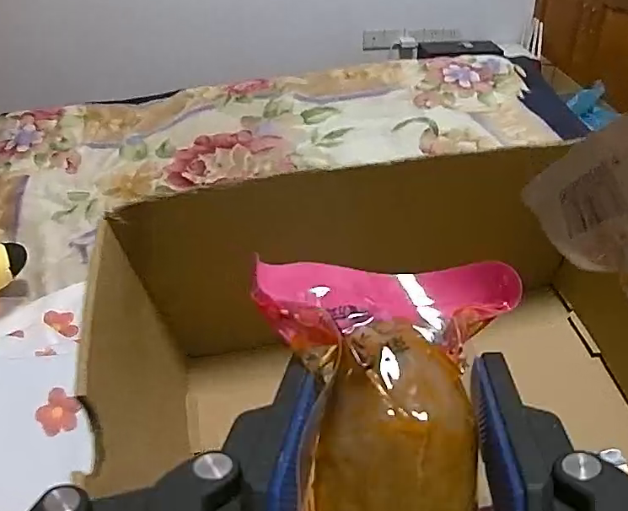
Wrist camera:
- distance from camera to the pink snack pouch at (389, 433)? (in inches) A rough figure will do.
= 4
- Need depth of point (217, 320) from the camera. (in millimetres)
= 308
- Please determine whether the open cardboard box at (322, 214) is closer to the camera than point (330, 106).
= Yep
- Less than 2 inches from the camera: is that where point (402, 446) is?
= Nope
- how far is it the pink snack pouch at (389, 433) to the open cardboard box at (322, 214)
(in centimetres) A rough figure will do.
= 19
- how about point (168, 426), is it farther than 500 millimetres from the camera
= Nope
